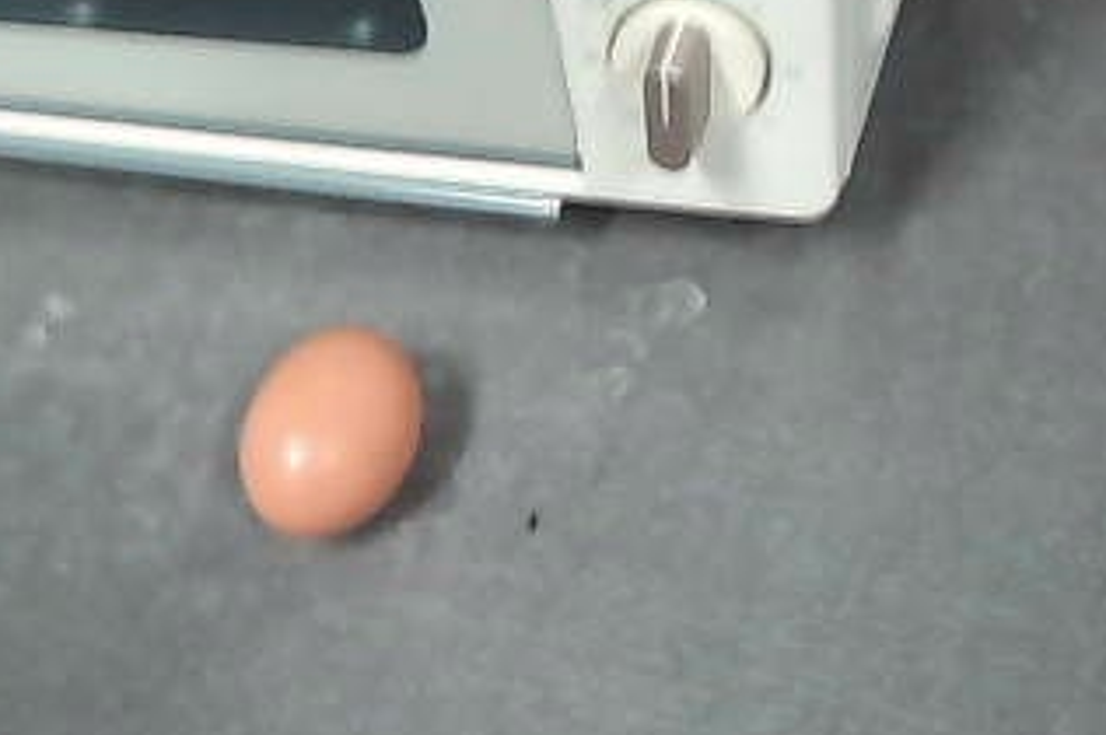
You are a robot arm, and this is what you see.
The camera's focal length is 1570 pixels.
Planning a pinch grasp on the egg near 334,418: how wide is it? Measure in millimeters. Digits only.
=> 45
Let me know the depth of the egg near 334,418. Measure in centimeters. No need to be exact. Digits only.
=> 39
